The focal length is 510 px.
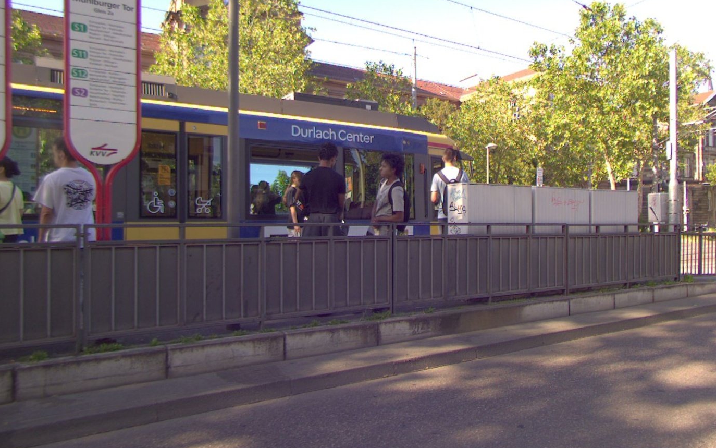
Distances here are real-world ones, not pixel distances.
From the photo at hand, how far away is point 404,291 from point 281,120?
4.38 meters

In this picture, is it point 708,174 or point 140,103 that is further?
point 708,174

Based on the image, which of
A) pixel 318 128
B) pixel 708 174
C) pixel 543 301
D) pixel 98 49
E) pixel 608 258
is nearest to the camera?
pixel 98 49

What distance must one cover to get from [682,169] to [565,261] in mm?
77234

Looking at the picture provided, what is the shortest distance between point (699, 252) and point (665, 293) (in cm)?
152

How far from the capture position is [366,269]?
5.33 metres

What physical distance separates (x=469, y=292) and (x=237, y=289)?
277 cm

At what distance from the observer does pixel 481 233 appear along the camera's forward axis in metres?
6.14

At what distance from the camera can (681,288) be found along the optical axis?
8.18 meters

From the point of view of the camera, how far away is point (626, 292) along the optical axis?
7337 mm

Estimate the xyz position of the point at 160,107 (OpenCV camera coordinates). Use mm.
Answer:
(-2935, -1674, 7803)

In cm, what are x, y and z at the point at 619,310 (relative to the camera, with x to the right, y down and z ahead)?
(358, 113, 685)

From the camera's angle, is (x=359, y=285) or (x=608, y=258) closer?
(x=359, y=285)

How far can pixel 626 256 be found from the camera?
25.0ft

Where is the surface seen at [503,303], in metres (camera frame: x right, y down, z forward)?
(1.75, 0.92, 6.12)

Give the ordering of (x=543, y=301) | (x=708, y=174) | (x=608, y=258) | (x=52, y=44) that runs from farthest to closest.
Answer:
(x=708, y=174)
(x=608, y=258)
(x=543, y=301)
(x=52, y=44)

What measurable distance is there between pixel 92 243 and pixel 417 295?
10.4ft

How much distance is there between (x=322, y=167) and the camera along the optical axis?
17.8 feet

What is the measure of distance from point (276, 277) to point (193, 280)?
75cm

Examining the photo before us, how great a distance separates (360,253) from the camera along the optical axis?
526 centimetres

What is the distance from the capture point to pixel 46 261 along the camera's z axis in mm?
3943

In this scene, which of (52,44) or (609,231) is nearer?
(52,44)

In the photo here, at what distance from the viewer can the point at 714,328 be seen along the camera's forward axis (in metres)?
6.37
